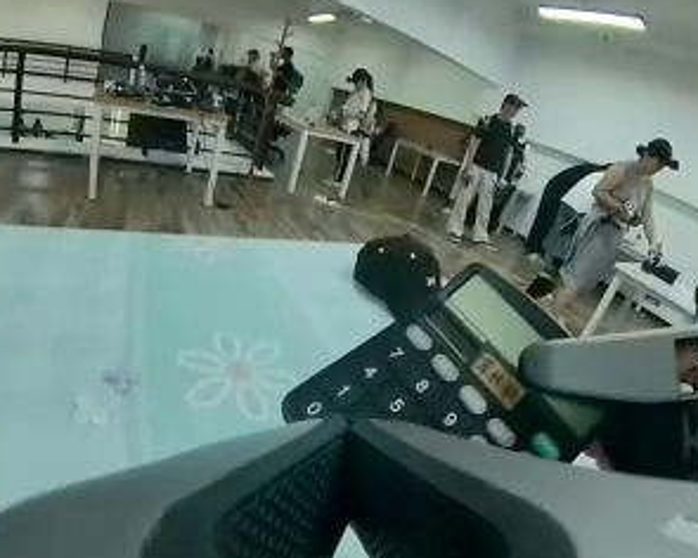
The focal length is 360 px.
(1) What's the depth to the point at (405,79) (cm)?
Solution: 558.2 centimetres.
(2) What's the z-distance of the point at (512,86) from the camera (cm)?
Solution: The point at (512,86) sits about 466.2 centimetres away.
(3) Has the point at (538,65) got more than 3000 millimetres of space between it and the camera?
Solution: Yes
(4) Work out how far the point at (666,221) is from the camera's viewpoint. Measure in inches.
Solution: Close to 133.9 inches.
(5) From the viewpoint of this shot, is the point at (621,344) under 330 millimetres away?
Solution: Yes
